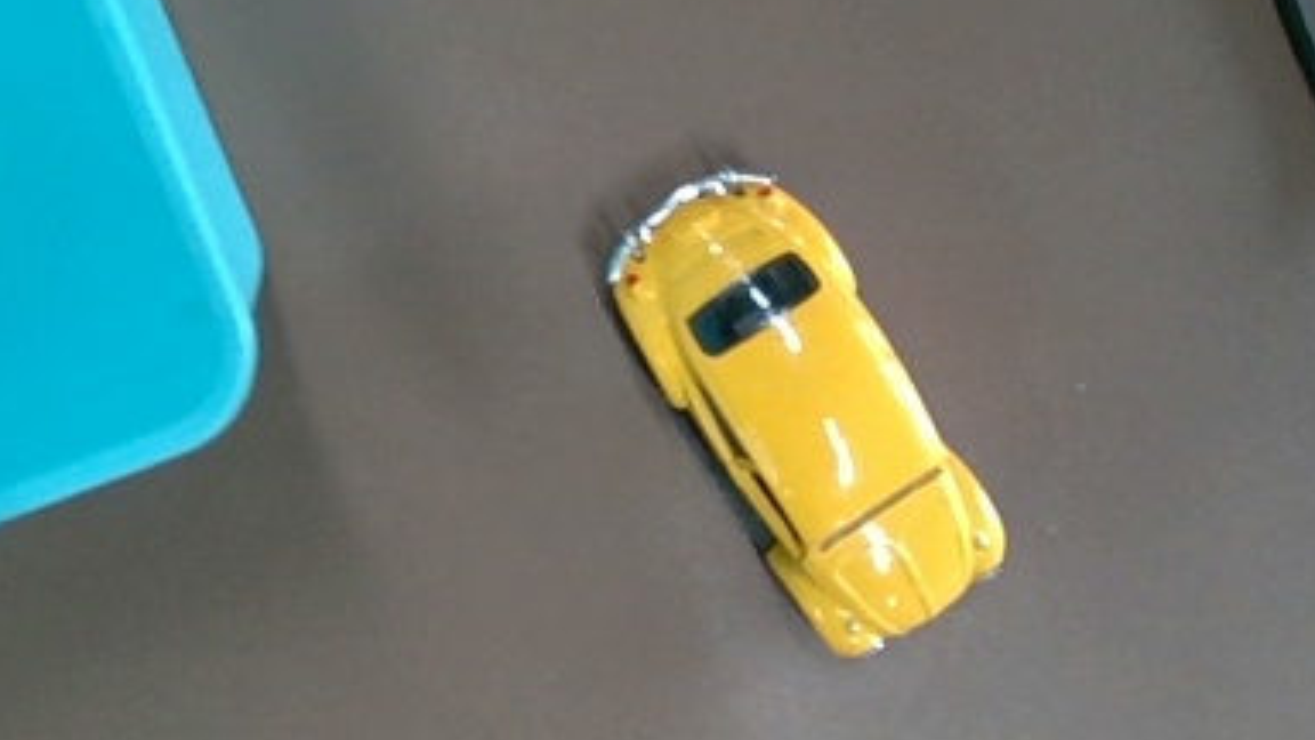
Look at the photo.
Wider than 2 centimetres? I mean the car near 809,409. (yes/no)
yes

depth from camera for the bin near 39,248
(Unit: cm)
26.3

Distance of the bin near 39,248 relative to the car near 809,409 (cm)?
15.6

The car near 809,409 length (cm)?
10.5

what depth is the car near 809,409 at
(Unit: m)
0.259

